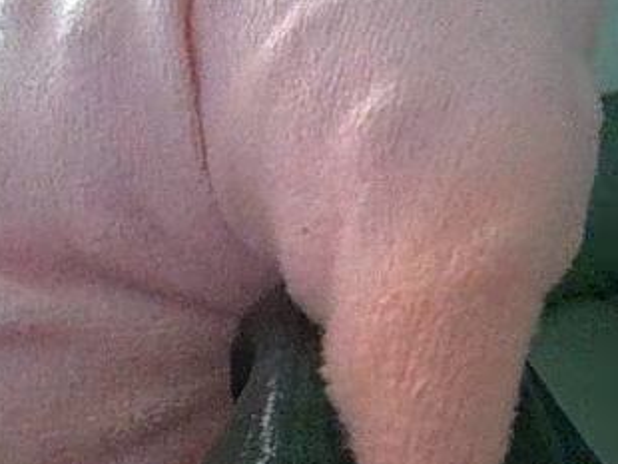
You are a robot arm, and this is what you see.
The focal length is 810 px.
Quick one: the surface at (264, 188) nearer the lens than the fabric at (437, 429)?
No.
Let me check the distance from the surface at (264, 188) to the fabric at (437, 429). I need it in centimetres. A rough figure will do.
Roughly 4 centimetres.
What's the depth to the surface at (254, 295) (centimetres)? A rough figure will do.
Roughly 10 centimetres.
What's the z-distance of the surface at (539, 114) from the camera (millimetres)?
Roughly 70 millimetres.
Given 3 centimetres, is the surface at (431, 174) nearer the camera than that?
No.
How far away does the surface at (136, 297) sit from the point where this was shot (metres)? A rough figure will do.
Roughly 0.11 metres.
